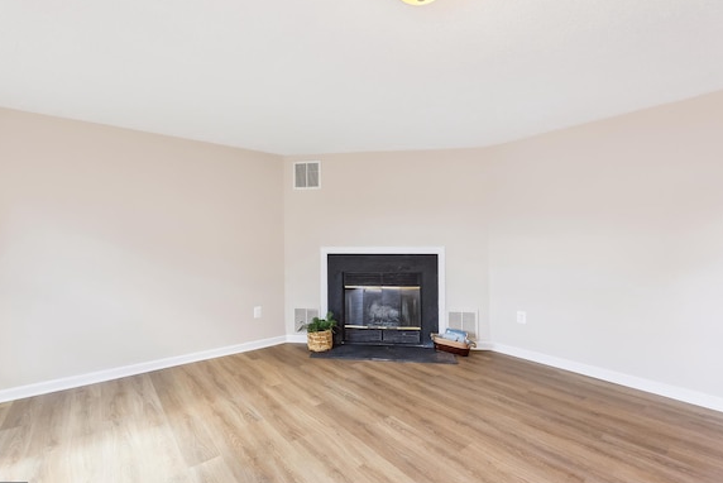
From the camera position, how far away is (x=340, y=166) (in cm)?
341

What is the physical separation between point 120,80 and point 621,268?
3.88 metres

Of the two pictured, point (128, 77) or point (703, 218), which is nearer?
point (128, 77)

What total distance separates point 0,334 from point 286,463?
2373 millimetres

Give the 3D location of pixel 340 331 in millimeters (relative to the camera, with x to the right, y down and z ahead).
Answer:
(-261, 1035, 3436)

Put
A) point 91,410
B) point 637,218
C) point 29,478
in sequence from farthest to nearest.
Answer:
point 637,218
point 91,410
point 29,478

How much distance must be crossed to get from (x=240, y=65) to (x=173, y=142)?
1628 millimetres

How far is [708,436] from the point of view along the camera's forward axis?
1.91m

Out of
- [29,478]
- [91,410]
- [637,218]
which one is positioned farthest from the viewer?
[637,218]

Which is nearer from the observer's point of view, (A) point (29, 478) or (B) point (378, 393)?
(A) point (29, 478)

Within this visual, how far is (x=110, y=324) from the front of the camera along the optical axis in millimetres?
2480

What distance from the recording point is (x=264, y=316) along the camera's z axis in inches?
132

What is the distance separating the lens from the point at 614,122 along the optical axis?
259 centimetres

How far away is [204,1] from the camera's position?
3.91ft

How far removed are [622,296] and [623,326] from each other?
0.80ft

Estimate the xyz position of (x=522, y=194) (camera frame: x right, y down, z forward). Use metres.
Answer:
(1.59, -0.48, 3.11)

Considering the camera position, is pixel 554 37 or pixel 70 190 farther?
pixel 70 190

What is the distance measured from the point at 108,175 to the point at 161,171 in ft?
1.33

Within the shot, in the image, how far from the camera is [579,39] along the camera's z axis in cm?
156

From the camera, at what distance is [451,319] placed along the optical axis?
11.0 feet

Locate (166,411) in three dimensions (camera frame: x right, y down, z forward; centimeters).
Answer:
(-138, 119, 202)

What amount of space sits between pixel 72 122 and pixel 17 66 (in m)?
0.88

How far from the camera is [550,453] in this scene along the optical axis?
5.65 ft
